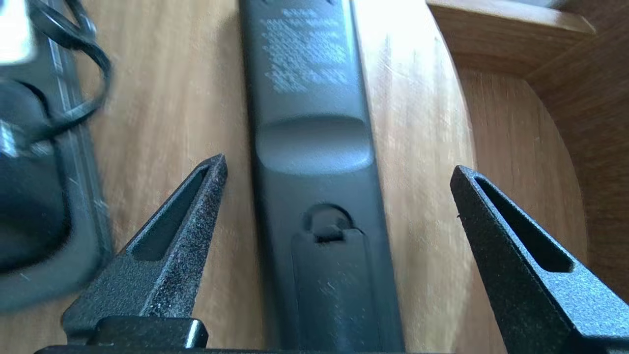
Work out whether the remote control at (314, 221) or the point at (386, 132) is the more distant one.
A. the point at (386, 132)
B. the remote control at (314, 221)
A
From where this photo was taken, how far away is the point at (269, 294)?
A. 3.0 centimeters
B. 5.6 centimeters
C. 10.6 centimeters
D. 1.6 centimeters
C
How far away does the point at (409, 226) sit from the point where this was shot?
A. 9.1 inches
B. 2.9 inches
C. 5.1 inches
C
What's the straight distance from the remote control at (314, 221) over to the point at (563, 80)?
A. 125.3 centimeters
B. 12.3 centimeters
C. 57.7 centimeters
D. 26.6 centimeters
D
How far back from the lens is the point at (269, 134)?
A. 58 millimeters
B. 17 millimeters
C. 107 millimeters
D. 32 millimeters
C
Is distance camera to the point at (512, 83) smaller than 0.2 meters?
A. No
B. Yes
A
